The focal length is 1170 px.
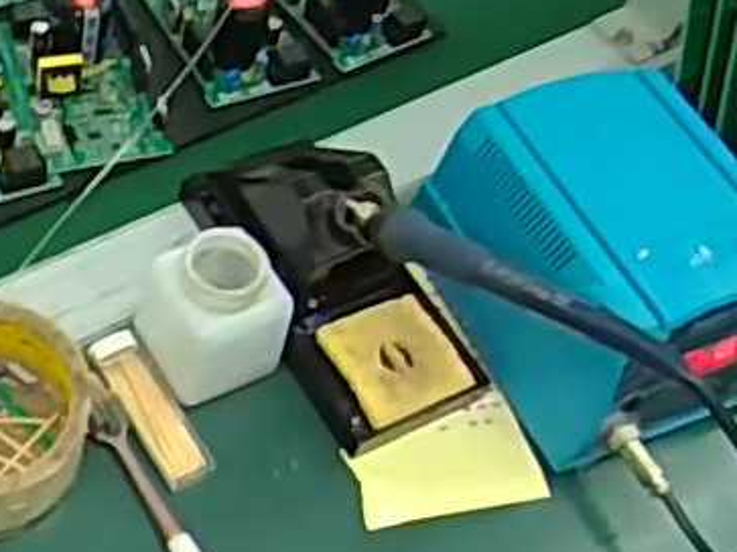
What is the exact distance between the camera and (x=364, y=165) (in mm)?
540

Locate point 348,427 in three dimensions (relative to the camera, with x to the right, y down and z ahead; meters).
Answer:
(-0.009, 0.067, 0.520)

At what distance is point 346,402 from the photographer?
53.1 cm

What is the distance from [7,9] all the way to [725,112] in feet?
1.289

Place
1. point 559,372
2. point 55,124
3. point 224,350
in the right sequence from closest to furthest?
point 224,350
point 559,372
point 55,124

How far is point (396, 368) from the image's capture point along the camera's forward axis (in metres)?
0.544

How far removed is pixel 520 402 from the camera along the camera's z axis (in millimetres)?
562

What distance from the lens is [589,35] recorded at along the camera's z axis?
30.39 inches

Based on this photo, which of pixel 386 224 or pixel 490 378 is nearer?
pixel 386 224

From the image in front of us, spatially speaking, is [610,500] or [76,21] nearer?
[610,500]

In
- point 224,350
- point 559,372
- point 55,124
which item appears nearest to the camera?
point 224,350

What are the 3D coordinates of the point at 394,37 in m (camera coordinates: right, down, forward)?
(0.015, -0.143, 0.705)

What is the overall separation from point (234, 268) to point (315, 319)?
0.045 m

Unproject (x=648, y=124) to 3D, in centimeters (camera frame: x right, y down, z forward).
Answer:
(13.6, -7.4, 59.4)

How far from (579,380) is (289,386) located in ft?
0.416

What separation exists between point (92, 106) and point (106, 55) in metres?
0.040

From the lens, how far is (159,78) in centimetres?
63.9

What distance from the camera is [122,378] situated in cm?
50.6

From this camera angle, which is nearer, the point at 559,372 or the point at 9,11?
the point at 559,372

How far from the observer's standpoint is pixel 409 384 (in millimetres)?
540

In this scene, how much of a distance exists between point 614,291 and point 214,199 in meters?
0.198

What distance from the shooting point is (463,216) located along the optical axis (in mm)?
555

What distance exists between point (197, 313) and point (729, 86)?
32.6cm
